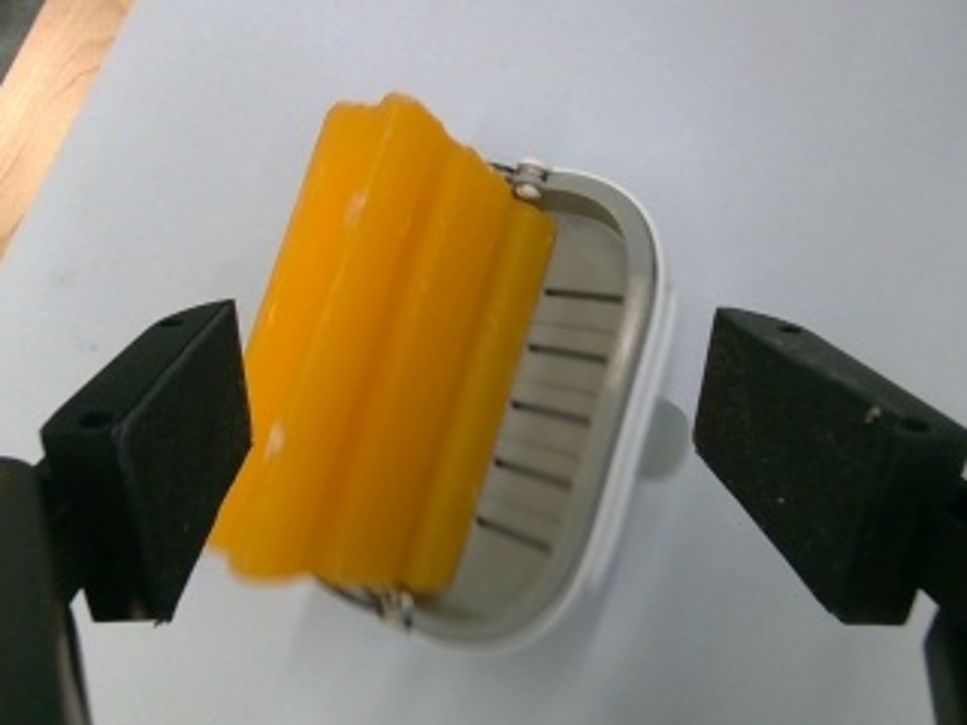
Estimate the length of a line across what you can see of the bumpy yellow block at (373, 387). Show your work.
Real size ≈ 12.3 cm
Edge pixels: (320, 574), (446, 136)
Size in the image = √((446 − 320)² + (574 − 136)²) = 456 px
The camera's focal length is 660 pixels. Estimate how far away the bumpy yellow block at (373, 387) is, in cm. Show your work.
Depth = focal length × real size / size in the image = 660 × 12.3 / 456 = 17.8 cm
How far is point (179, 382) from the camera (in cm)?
8.4
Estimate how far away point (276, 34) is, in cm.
25.5
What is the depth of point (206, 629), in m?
0.222
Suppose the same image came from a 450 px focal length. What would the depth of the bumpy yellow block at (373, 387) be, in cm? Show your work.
Depth = focal length × real size / size in the image = 450 × 12.3 / 456 = 12.1 cm
